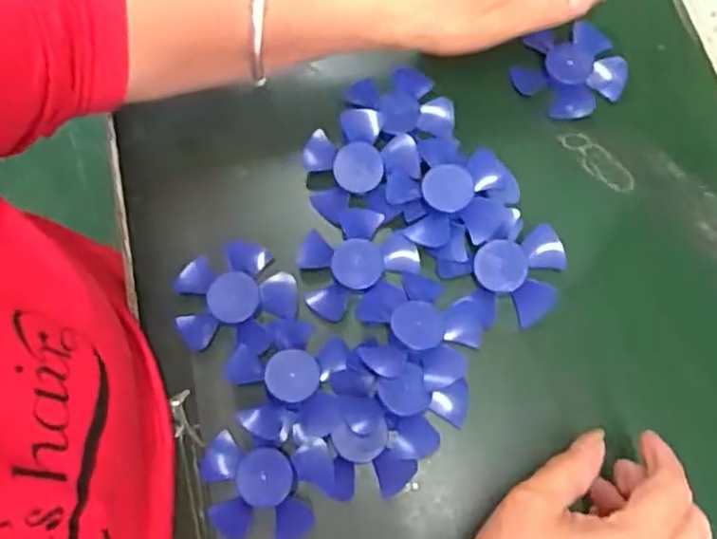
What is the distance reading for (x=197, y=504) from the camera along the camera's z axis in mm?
375

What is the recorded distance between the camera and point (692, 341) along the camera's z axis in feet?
1.307

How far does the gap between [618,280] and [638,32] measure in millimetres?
175

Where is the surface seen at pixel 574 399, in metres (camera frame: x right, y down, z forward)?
(0.125, 0.076, 0.394)

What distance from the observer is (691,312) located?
0.402m

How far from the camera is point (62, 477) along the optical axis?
280 mm

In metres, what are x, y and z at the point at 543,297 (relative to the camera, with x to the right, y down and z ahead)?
(0.108, 0.016, 0.395)

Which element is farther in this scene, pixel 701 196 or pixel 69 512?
pixel 701 196

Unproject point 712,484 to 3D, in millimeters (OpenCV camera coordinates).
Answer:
(194, 118, 372)

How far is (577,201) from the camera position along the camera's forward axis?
429 mm

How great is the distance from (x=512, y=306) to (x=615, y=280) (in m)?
0.067

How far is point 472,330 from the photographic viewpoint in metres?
0.394

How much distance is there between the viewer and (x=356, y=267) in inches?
16.00

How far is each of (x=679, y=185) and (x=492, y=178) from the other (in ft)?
0.392

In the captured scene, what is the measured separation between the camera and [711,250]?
0.409m

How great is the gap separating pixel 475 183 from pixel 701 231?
0.141m

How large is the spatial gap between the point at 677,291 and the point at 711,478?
107 mm

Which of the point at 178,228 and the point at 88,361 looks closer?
the point at 88,361

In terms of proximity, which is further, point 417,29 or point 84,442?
point 417,29

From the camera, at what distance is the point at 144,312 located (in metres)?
0.410

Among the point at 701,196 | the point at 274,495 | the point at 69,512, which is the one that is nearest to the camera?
the point at 69,512

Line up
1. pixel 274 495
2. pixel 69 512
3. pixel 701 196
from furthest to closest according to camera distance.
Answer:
pixel 701 196 > pixel 274 495 > pixel 69 512

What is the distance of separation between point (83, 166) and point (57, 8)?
916 mm
